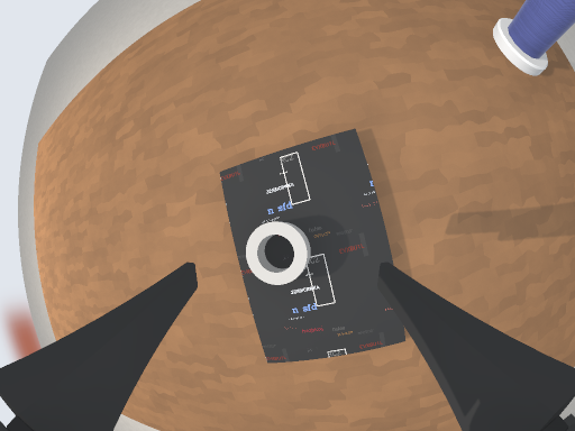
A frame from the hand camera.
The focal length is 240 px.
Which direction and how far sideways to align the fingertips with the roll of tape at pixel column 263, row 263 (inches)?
0.8 inches to the left.
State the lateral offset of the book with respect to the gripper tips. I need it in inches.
1.8 inches to the right.
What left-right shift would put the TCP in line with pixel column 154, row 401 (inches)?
8.6 inches to the left.
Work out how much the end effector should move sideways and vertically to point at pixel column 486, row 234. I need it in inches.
7.6 inches to the right, 0.4 inches up.
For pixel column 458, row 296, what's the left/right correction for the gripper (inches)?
6.5 inches to the right.
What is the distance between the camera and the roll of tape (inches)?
8.0 inches.
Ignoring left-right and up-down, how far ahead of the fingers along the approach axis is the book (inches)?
2.7 inches.
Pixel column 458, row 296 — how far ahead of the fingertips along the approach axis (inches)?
1.5 inches.
